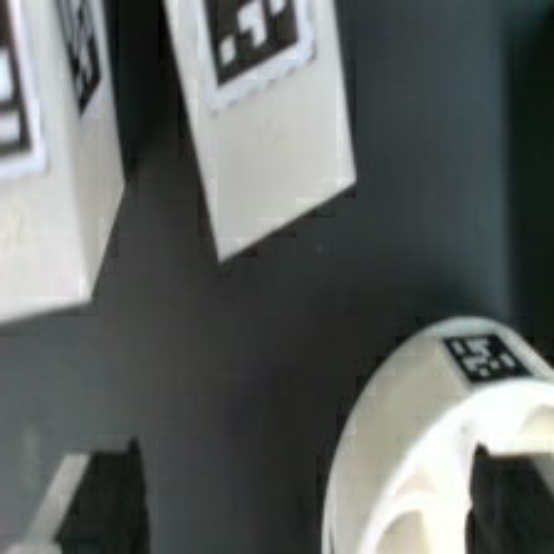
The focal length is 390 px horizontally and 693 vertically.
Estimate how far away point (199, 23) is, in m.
0.088
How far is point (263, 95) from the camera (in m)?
0.091
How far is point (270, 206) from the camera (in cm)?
9.5
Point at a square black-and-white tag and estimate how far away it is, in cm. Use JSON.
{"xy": [246, 48], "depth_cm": 8.9}
